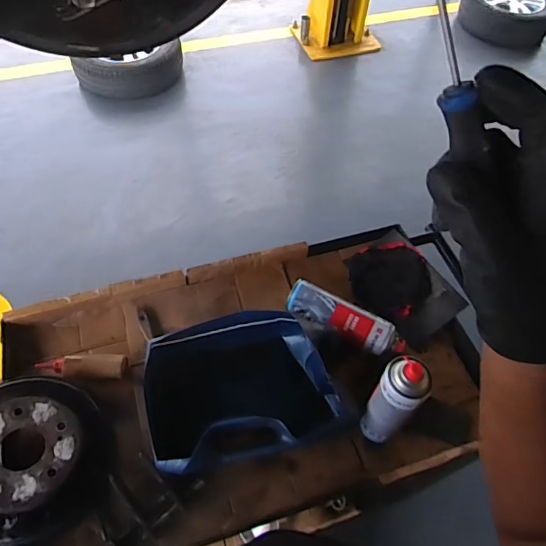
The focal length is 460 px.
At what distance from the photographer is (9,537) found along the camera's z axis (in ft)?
2.096

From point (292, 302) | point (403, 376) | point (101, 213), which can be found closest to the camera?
point (403, 376)

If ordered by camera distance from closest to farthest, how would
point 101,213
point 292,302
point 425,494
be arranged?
point 292,302 < point 425,494 < point 101,213

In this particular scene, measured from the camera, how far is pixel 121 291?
0.890 meters

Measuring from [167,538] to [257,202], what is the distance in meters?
1.717

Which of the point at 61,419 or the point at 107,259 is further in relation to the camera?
the point at 107,259

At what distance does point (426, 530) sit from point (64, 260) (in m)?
1.714

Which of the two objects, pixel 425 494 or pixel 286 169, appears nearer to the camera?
pixel 425 494

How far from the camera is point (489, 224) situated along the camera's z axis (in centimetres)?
25.8

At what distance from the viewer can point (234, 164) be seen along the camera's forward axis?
2530 millimetres

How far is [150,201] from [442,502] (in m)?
1.808

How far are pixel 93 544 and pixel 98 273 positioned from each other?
1386 mm

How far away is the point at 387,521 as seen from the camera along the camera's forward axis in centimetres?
148.8

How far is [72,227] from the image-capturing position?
2.149 meters

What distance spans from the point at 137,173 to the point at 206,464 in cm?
207.8

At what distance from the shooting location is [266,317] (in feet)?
2.636

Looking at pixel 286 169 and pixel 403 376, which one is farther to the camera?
pixel 286 169

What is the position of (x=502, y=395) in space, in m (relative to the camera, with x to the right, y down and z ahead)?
(0.170, 0.091, 0.344)

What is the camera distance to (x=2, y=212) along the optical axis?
2.184m

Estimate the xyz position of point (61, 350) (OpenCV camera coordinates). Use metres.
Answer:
(-0.398, 0.146, 0.873)

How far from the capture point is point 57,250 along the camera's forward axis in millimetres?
2023

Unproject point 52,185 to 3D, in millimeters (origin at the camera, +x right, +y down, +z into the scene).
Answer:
(-1144, -455, 2406)

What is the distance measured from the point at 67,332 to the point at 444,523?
4.058 feet
